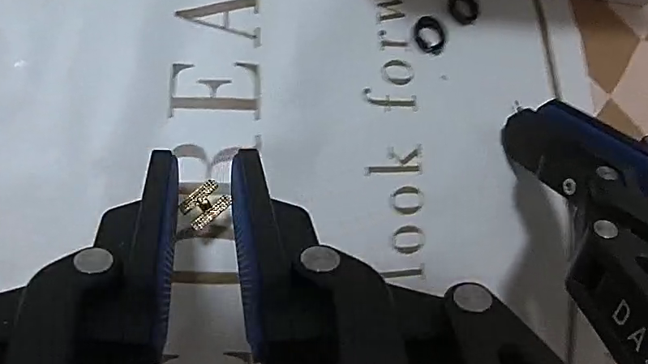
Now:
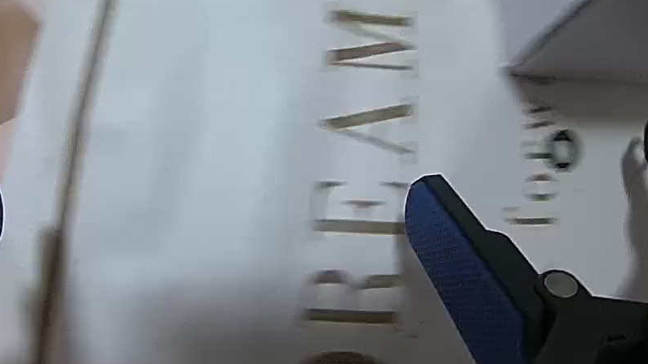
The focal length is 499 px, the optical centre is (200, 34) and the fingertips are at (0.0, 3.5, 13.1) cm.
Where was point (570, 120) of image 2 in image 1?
[424, 12]
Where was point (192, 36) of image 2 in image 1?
out of view
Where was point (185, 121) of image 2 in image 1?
[56, 19]
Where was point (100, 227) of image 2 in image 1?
out of view
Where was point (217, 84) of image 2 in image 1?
out of view
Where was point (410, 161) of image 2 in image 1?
[256, 45]
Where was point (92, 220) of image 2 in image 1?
out of view
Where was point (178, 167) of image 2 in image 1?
[46, 58]
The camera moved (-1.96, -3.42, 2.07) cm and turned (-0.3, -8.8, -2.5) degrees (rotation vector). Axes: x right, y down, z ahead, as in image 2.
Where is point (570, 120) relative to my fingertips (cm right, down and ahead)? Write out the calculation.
In image 1: (424, 12)
Lens distortion: too large to triangulate
Depth by eye ≈ 13.7 cm
Right of the camera ≈ 12.9 cm
Down from the camera ≈ 3.0 cm
From the fingertips = (right, down, depth) - fingertips = (12.9, 3.0, 13.7) - (0.0, 3.5, 13.1) = (12.9, -0.5, 0.6) cm
Between the fingers? no
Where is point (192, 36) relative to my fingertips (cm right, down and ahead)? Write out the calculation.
In image 1: out of view, so can't triangulate
Depth by eye ≈ 16.0 cm
Right of the camera = (x - centre x) · depth / focal length = (192 - 200) · 16.0 / 499 = -0.3 cm
Down from the camera = (y - centre y) · depth / focal length = (36 - 34) · 16.0 / 499 = 0.1 cm
From the fingertips = (right, down, depth) - fingertips = (-0.3, 0.1, 16.0) - (0.0, 3.5, 13.1) = (-0.3, -3.4, 2.9) cm
Between the fingers? no
